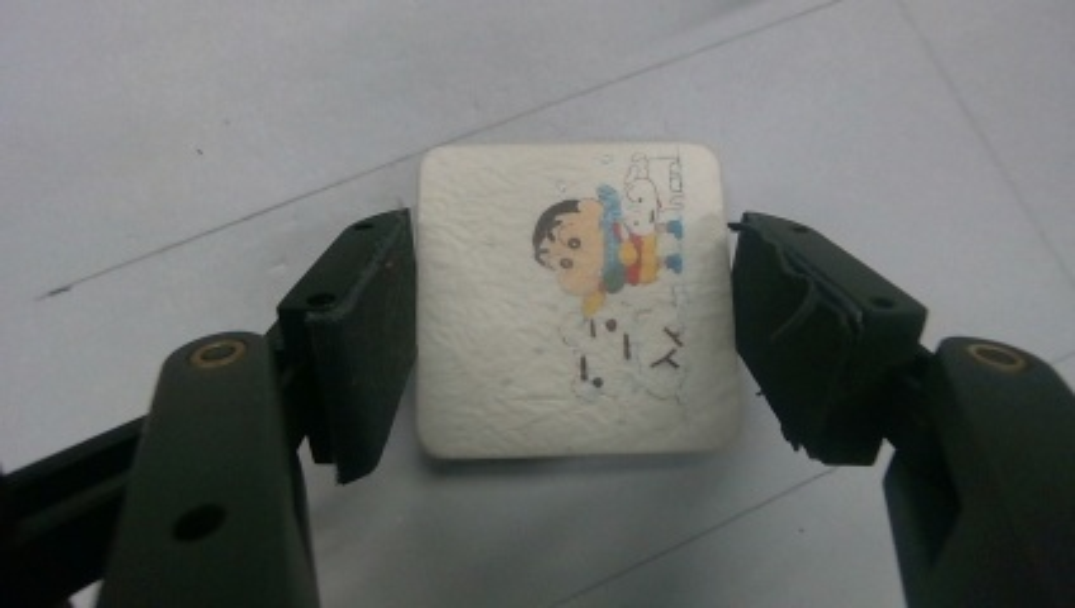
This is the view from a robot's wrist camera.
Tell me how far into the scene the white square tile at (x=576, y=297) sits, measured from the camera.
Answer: Depth: 9.7cm.
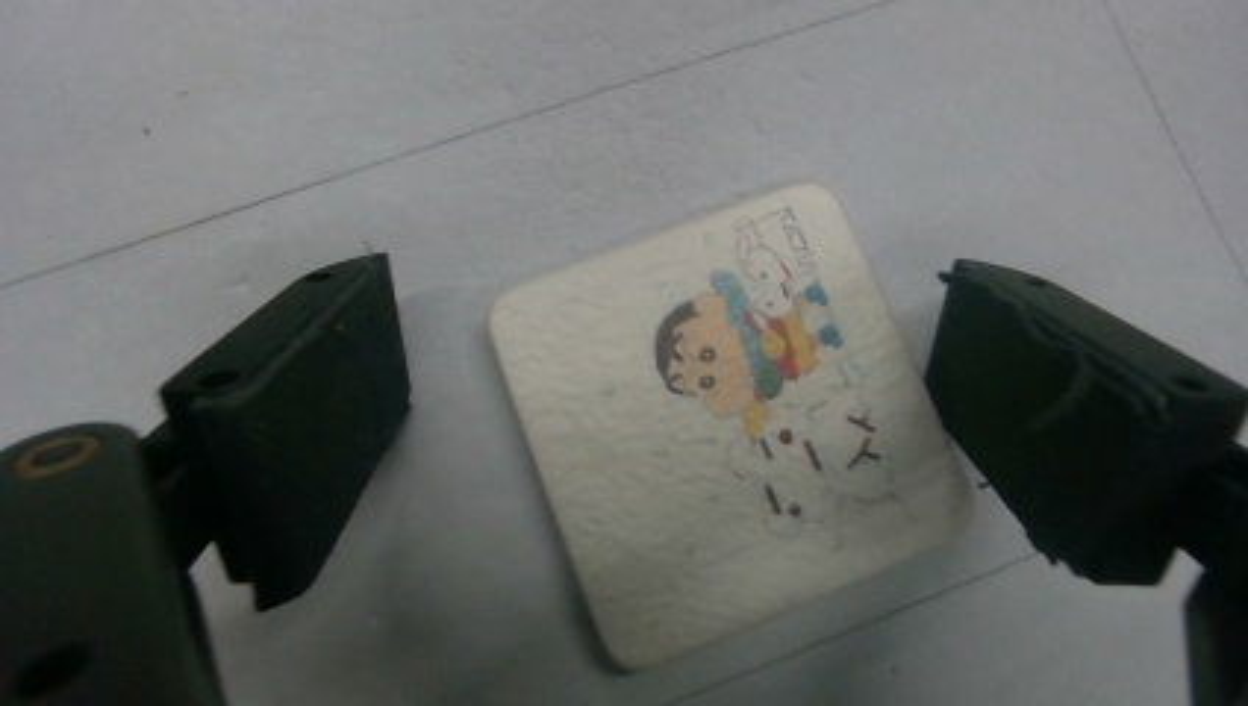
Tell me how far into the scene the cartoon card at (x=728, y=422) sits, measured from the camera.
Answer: Depth: 9.4cm.
